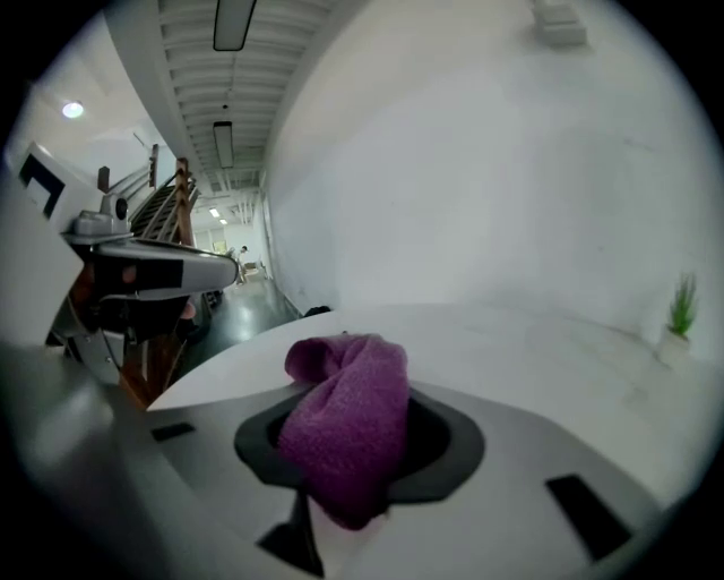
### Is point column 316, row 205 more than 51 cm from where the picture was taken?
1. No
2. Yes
2.

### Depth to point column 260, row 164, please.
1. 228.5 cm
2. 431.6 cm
1.

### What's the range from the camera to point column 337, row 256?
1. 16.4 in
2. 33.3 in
2.

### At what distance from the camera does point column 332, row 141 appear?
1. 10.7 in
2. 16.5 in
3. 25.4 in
3.

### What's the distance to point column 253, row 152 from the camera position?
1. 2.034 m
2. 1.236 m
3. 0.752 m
1.

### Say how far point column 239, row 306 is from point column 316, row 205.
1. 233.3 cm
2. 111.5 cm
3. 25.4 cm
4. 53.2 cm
1.

